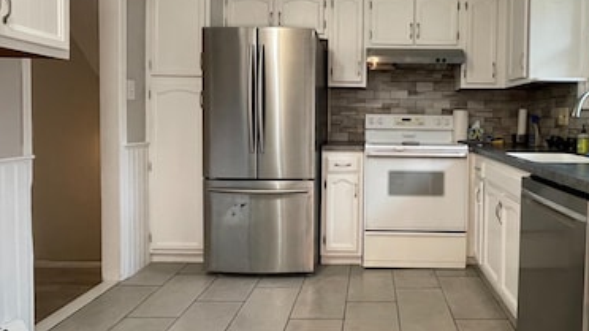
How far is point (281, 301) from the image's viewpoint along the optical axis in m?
2.85

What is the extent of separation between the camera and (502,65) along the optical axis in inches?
130

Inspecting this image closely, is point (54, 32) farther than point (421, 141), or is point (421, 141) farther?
point (421, 141)

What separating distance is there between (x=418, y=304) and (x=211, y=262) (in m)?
1.47

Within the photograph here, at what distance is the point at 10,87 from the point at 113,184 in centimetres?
115

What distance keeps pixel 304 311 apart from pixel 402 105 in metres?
1.92

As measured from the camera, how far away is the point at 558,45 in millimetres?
2689

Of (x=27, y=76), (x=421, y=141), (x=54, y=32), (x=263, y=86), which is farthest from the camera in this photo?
(x=421, y=141)

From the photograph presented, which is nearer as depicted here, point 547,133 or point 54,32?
point 54,32

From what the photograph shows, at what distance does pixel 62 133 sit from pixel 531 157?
3720mm

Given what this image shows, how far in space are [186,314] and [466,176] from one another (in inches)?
78.7

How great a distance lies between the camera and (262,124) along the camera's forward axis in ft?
10.3

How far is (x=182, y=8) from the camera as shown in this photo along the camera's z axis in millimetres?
3455

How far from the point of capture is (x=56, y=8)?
6.29ft

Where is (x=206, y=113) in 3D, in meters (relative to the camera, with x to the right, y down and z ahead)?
(-0.57, -0.37, 3.23)

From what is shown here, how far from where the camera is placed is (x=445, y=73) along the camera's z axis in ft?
12.0

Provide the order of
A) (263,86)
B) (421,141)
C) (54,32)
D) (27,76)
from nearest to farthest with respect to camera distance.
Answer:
(54,32), (27,76), (263,86), (421,141)

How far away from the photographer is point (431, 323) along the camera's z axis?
7.87 feet

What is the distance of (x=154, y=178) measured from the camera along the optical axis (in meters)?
3.60

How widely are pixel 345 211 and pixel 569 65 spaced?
1867 mm

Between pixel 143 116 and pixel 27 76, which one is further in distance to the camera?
pixel 143 116

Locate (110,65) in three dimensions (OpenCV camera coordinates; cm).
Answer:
(-118, -67, 321)

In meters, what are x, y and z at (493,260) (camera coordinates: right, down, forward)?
(1.20, 0.57, 2.57)
